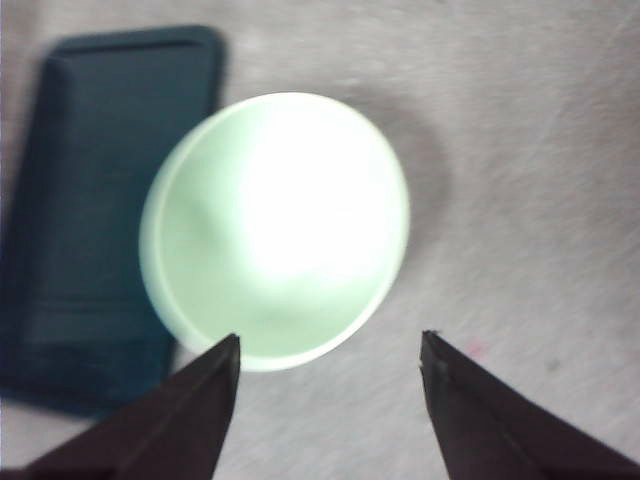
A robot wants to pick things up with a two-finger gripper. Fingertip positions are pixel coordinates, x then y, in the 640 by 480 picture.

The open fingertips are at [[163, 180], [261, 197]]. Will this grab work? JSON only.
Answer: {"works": true}

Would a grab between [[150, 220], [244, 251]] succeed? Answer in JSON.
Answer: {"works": true}

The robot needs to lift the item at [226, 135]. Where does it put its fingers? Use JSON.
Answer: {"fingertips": [[170, 346], [258, 284]]}

